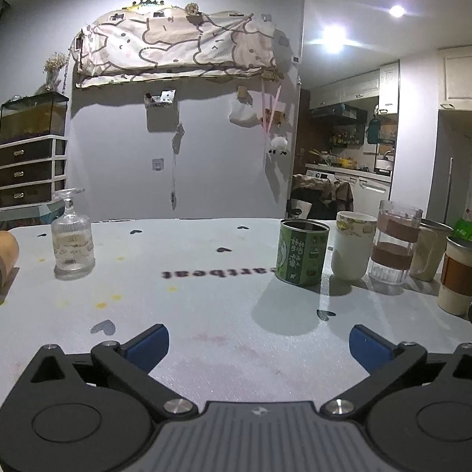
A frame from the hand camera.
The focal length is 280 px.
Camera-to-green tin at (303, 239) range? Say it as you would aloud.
Three hundred sixty-four millimetres
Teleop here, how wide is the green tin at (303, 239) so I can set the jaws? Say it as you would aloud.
Sixty-eight millimetres
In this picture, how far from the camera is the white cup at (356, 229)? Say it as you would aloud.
Three hundred seventy-five millimetres
